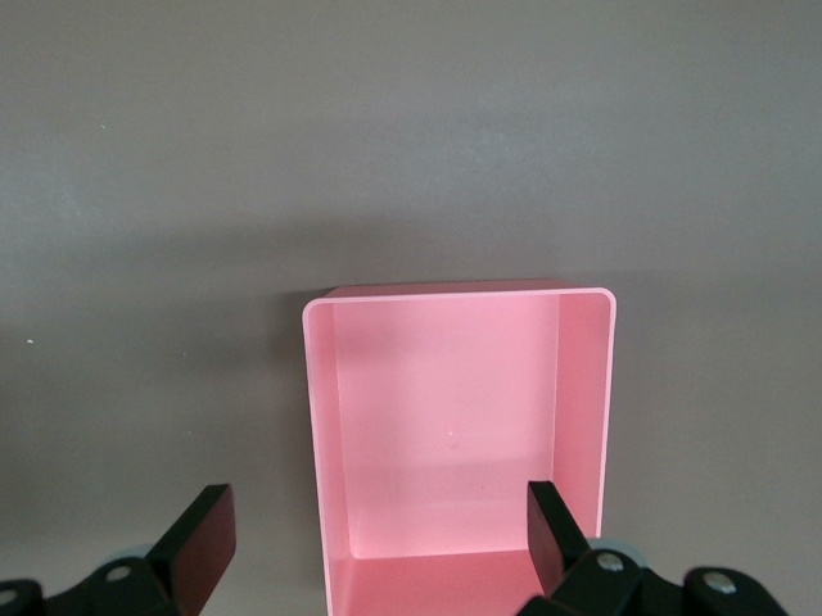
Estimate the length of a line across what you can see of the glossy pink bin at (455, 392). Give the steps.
Actual size ≈ 24.4 cm
Opposite edges: (315, 455), (605, 444)
Apparent size = √((605 − 315)² + (455 − 444)²) = 290 px
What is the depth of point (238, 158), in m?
0.44
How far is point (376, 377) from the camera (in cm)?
49.2
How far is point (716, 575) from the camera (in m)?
0.10
